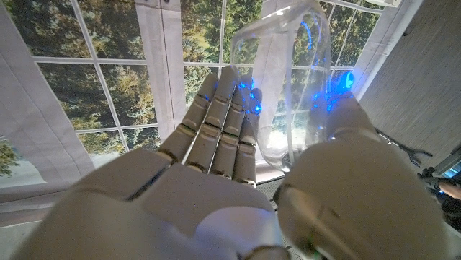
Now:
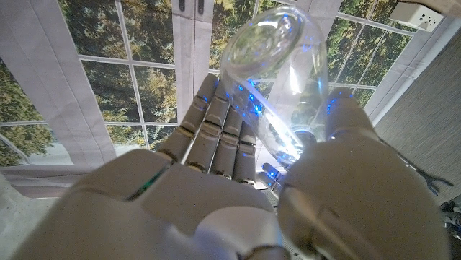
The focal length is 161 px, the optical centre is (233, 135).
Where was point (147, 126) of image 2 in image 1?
[124, 131]
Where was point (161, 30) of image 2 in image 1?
[126, 23]
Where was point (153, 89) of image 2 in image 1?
[126, 89]
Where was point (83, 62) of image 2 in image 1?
[39, 65]
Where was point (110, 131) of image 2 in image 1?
[83, 140]
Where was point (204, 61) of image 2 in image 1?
[178, 54]
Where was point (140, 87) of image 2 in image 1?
[110, 88]
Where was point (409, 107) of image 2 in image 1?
[386, 87]
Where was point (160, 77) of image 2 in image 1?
[131, 75]
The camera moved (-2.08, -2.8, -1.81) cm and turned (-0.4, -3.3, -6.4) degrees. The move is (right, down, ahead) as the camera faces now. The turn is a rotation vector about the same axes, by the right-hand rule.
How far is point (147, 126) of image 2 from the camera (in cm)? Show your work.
Match in image 1: (124, 131)
Lens distortion: small
Without the rotation = (124, 131) rotated by (0.4, 3.3, 6.4) degrees = (138, 119)
Shift in x = 138 − 147 = -9 px, too small to triangulate
Depth by eye ≈ 58.5 cm
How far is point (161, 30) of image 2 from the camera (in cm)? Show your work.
Match in image 1: (126, 23)
Lens distortion: small, but non-square pixels can throw off triangulation
Depth by eye ≈ 41.9 cm
